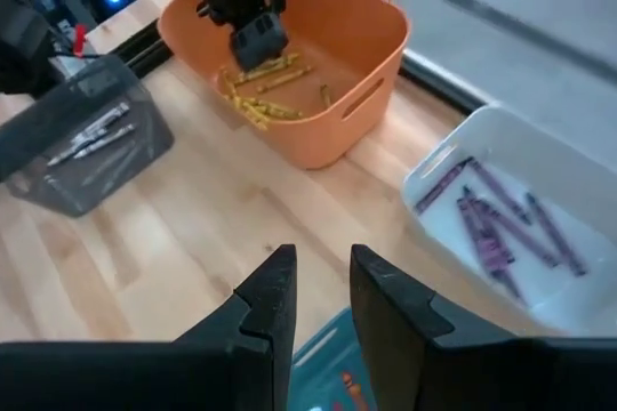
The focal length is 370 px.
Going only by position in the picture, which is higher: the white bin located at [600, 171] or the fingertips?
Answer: the white bin located at [600, 171]
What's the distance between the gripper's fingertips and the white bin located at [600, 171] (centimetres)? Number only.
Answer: 33.0
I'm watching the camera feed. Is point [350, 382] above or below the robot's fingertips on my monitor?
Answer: below
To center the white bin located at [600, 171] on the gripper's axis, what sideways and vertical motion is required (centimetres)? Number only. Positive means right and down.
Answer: 25.3, 3.0
